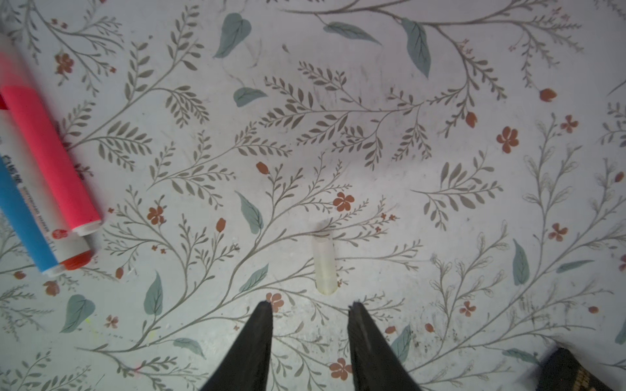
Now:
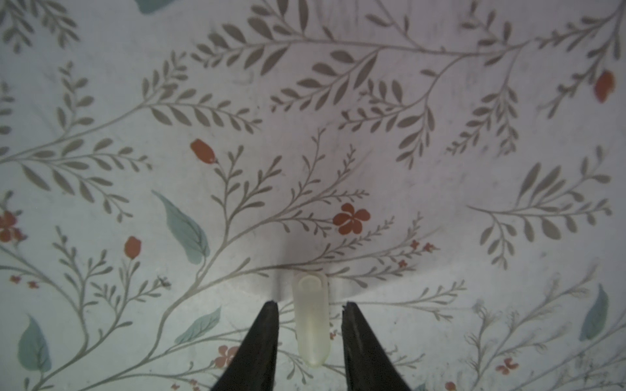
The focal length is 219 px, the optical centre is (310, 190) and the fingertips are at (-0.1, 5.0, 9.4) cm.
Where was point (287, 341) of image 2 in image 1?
[310, 289]
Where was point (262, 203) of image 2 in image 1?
[293, 194]
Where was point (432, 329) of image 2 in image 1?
[406, 277]
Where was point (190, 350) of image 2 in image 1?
[247, 297]
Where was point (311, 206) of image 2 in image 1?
[320, 195]
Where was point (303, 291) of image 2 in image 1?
[319, 248]
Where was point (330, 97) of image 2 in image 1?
[326, 136]
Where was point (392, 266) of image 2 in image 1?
[371, 231]
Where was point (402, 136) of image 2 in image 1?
[366, 152]
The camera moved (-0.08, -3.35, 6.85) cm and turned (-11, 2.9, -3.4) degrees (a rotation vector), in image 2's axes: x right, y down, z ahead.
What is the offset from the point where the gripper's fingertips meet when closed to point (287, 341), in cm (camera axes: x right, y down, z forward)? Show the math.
In image 1: (310, 289)
Lens distortion: small
Without the rotation = (310, 289) rotated by (11, -2.9, 3.4) degrees = (295, 242)
Parallax in y = 242 - 341 = -99 px
Pixels from centre = 242 - 190 = 52 px
Depth = (focal length * move down - pixels from centre * move ahead) / parallax = (219 * (-3.35) - 52 * 6.85) / (-99) = (-733.65 - 356.2) / (-99) = -1089.85 / (-99) = 11.0 cm
Right of the camera: about -1.2 cm
Down from the camera: about 7.2 cm
Offset = (right, down, depth) - fingertips = (-1.2, 7.2, 11.0) - (-0.1, 5.0, 9.4) = (-1.1, 2.2, 1.6) cm
Between the fingers? no
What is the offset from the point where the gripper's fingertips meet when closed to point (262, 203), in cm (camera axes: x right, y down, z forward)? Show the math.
In image 1: (293, 194)
Lens distortion: small
Without the rotation = (293, 194) rotated by (11, -2.9, 3.4) degrees = (282, 150)
Parallax in y = 150 - 203 = -53 px
Pixels from centre = 150 - 190 = -40 px
Depth = (focal length * move down - pixels from centre * move ahead) / parallax = (219 * (-3.35) - (-40) * 6.85) / (-53) = (-733.65 - (-274)) / (-53) = -459.65 / (-53) = 8.7 cm
Right of the camera = (x - centre x) * depth / focal length = (262 - 310) * 8.7 / 219 = -1.9 cm
Down from the camera = (y - centre y) * depth / focal length = (203 - 190) * 8.7 / 219 = 0.5 cm
Offset = (right, down, depth) - fingertips = (-1.9, 0.5, 8.7) - (-0.1, 5.0, 9.4) = (-1.8, -4.5, -0.7) cm
Between the fingers? no
